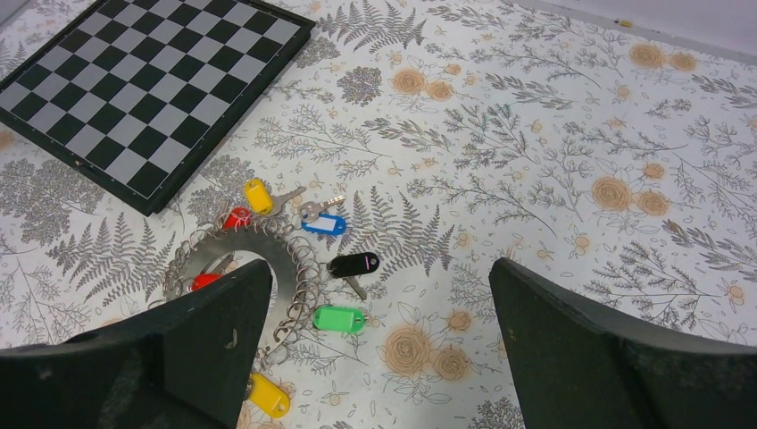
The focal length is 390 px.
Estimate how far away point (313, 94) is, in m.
0.479
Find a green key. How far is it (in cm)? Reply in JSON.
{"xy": [343, 319], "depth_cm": 36.4}
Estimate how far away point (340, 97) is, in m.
0.474
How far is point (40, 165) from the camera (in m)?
0.467
